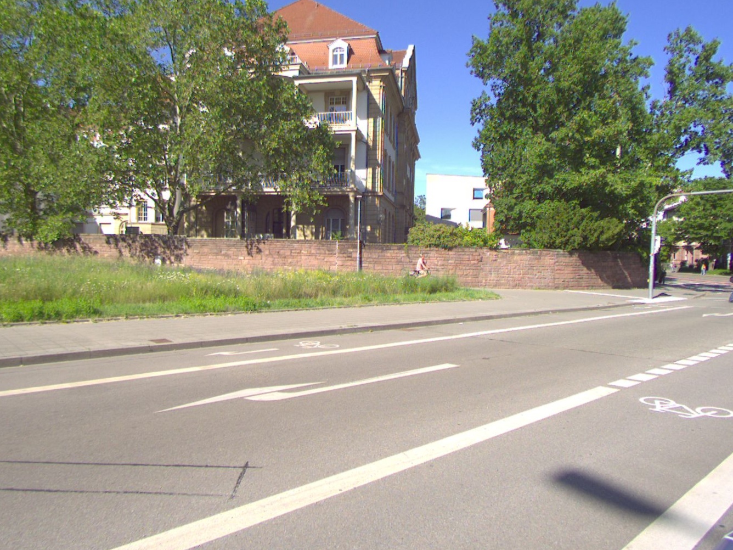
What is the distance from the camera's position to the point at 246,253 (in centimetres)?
3065

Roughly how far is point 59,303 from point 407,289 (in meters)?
12.9

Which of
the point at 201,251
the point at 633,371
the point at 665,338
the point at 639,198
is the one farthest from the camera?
the point at 639,198

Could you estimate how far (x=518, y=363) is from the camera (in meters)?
8.87

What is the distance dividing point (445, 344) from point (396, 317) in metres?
3.78

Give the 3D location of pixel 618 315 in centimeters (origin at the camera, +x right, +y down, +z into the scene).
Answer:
(790, 123, 1833)

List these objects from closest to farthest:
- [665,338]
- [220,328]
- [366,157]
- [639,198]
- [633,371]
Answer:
[633,371] → [220,328] → [665,338] → [639,198] → [366,157]

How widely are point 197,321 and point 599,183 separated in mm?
27278

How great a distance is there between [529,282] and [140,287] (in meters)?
24.0

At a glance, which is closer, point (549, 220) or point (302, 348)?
point (302, 348)

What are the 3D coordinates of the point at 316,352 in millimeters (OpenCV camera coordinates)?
(-875, 1280, 9370)

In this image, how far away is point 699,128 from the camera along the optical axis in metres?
33.0

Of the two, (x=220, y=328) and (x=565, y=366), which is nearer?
(x=565, y=366)

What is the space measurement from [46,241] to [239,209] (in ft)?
45.0

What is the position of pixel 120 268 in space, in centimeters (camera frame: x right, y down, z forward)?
(-879, -21, 1868)

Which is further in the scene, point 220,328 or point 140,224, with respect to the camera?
point 140,224

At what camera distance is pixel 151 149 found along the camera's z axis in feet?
109

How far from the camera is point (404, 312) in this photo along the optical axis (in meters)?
15.7

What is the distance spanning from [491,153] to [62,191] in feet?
94.0

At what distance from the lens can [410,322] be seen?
13987 mm

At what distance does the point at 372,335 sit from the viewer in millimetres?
11757

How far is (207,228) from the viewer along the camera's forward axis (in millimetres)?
44586

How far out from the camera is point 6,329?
30.6 ft
